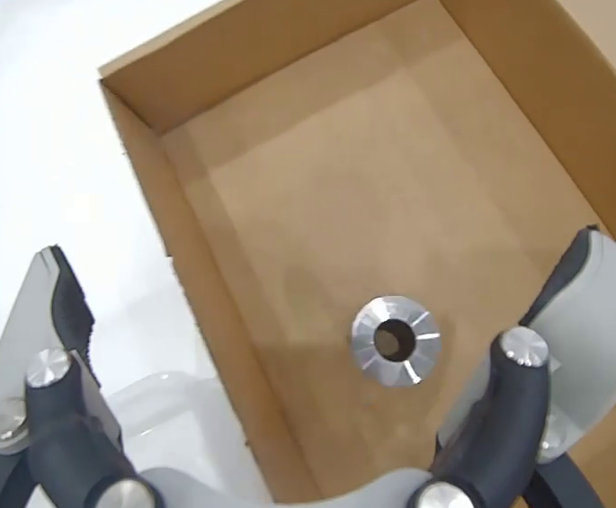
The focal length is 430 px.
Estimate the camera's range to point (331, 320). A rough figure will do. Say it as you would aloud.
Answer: Twenty-four centimetres
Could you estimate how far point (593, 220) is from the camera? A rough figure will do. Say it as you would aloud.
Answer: Twenty-three centimetres
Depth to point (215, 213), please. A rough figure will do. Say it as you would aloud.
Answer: Twenty-five centimetres
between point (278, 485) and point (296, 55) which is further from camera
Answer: Point (296, 55)
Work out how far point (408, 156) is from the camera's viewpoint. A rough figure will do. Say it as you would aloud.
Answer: Twenty-four centimetres
